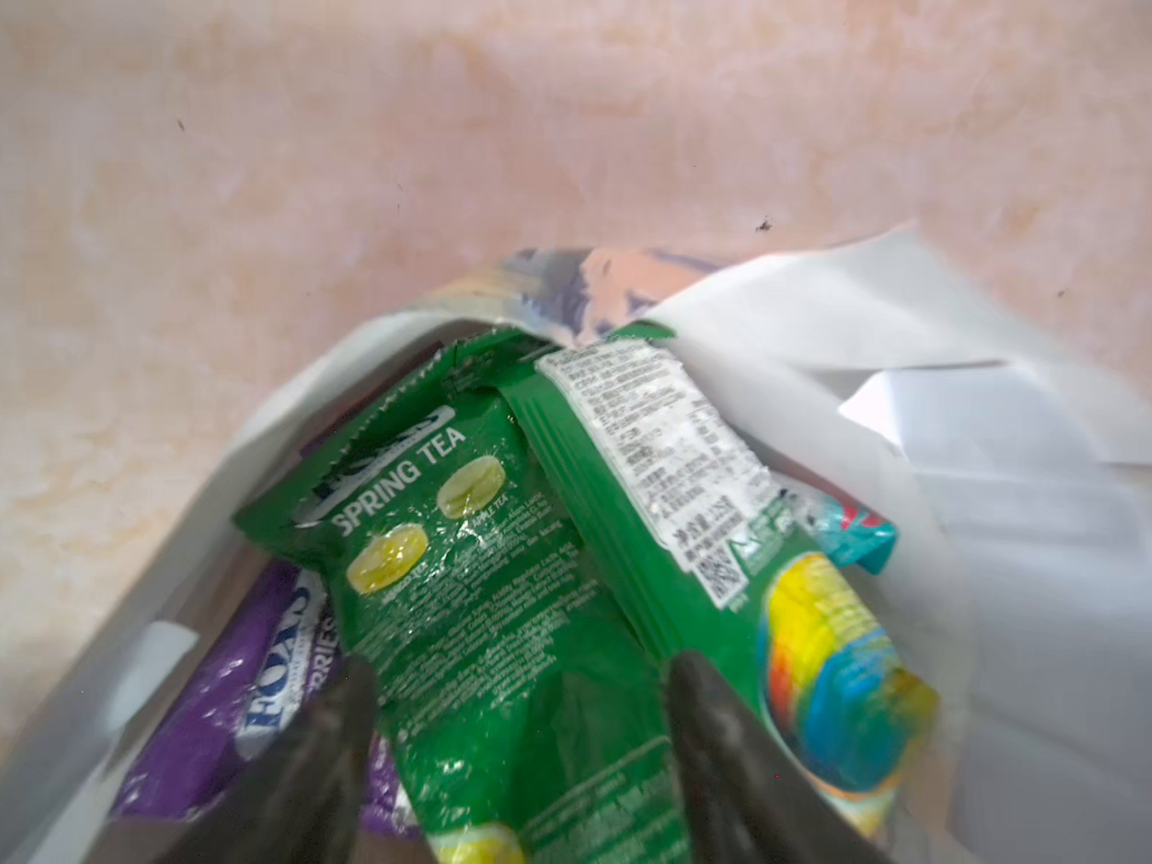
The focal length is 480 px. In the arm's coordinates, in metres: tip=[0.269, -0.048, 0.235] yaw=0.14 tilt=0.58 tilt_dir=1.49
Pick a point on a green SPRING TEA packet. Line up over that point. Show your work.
Green SPRING TEA packet: pixel (454, 569)
Spot straight below the gripper: (501, 654)
Gap right in the image ~ -0.011 m
Gap up in the image ~ 0.017 m
Image right, in the arm's axes = (cos(yaw), sin(yaw)) = (cos(0.14), sin(0.14)) = (0.990, 0.140)
Image up, in the arm's axes = (-sin(yaw), cos(yaw)) = (-0.140, 0.990)
Move = gap right * image right + gap up * image up = -0.011 * (0.990, 0.140) + 0.017 * (-0.140, 0.990) = (-0.013, 0.015) m
Goal = tip + move = (0.269, -0.048) + (-0.013, 0.015) = (0.256, -0.033) m
Distance to move = sqrt((-0.013)**2 + 0.015**2) = 0.01985 m
Lined up before moving (within 0.02 m)? 0.01985 < 0.02, so yes
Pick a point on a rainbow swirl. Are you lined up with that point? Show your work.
Rainbow swirl: pixel (753, 591)
Spot straight below the gripper: (501, 654)
Gap right in the image ~ 0.060 m
Gap up in the image ~ 0.012 m
Image right, in the arm's axes = (cos(yaw), sin(yaw)) = (cos(0.14), sin(0.14)) = (0.990, 0.140)
Image up, in the arm's axes = (-sin(yaw), cos(yaw)) = (-0.140, 0.990)
Move = gap right * image right + gap up * image up = 0.060 * (0.990, 0.140) + 0.012 * (-0.140, 0.990) = (0.058, 0.020) m
Goal = tip + move = (0.269, -0.048) + (0.058, 0.020) = (0.327, -0.028) m
Distance to move = sqrt(0.058**2 + 0.020**2) = 0.061 m
Lined up (within 0.02 m)? 0.061 >= 0.02, so no
